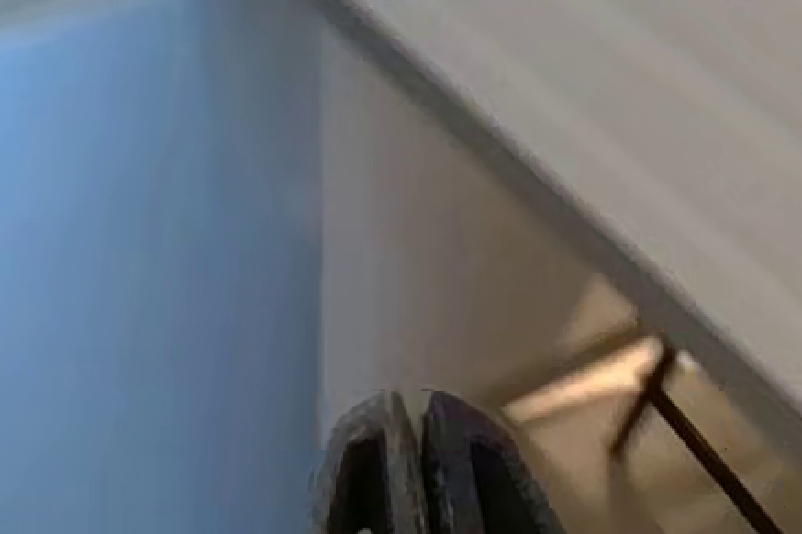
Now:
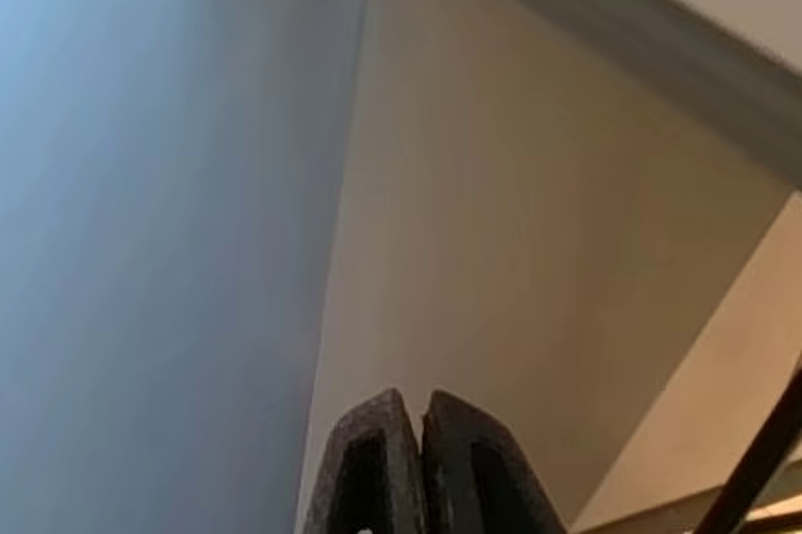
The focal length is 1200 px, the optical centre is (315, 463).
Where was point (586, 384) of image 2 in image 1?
[553, 241]
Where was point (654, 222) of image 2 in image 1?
hidden
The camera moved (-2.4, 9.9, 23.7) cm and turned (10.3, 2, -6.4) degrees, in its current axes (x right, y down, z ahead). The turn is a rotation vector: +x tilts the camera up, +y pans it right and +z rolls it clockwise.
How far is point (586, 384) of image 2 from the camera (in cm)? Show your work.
Match in image 1: (553, 241)
Lens distortion: small
Without the rotation = (553, 241) rotated by (-10.3, -2, 6.4) degrees = (517, 484)
Disparity in y = 484 - 384 = 100 px
Pixels from centre = 484 - 463 = 21 px
Depth = (focal length * move down - pixels from centre * move ahead) / disparity = (1200 * 9.9 - 21 * 23.7) / 100 = (11880 - 497.7) / 100 = 11382.3 / 100 = 113.8 cm
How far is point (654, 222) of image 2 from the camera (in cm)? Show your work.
Match in image 1: hidden, so can't triangulate
Depth ≈ 101.3 cm
